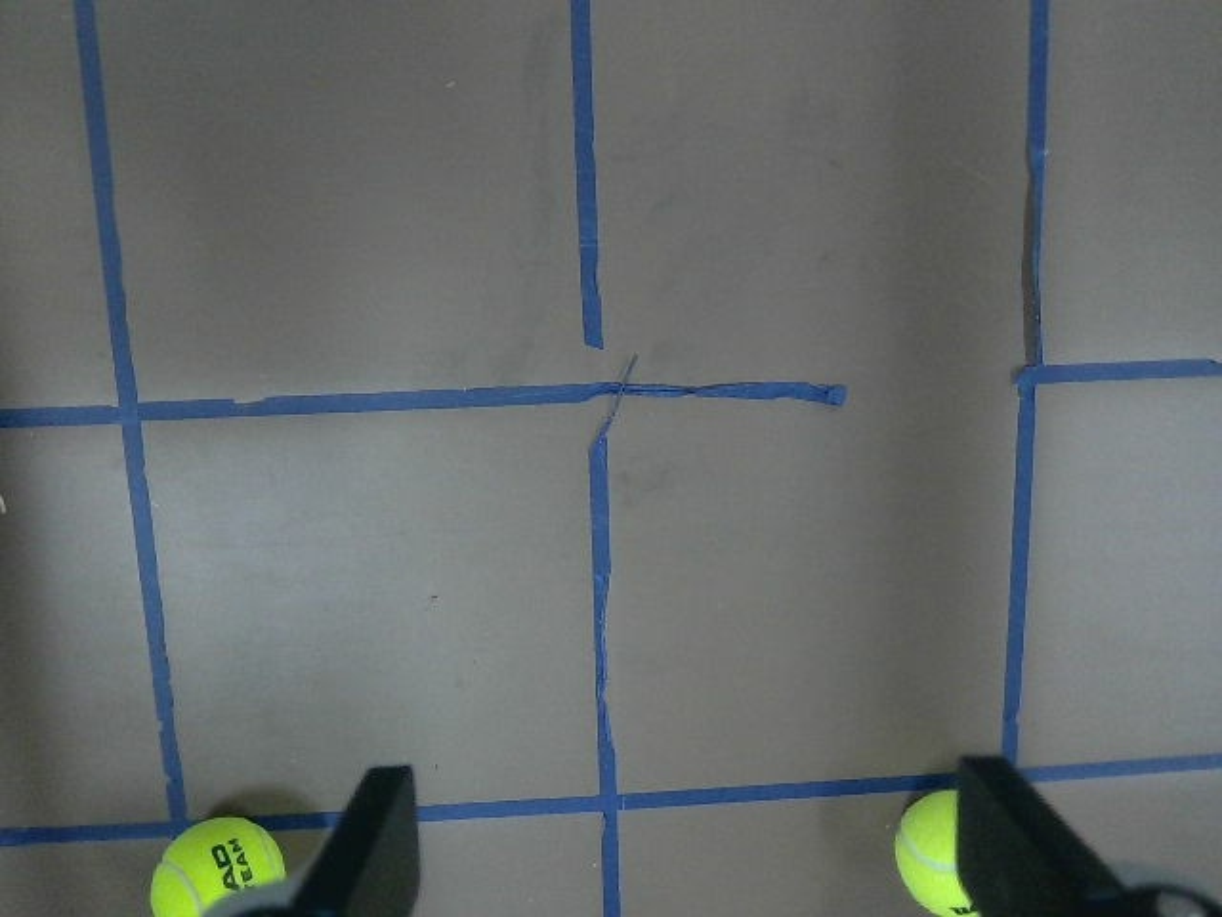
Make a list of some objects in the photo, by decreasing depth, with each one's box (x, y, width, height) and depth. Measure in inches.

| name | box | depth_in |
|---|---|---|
| yellow tennis ball | [895, 791, 81, 126] | 19.6 |
| yellow tennis ball | [151, 818, 135, 99] | 18.2 |

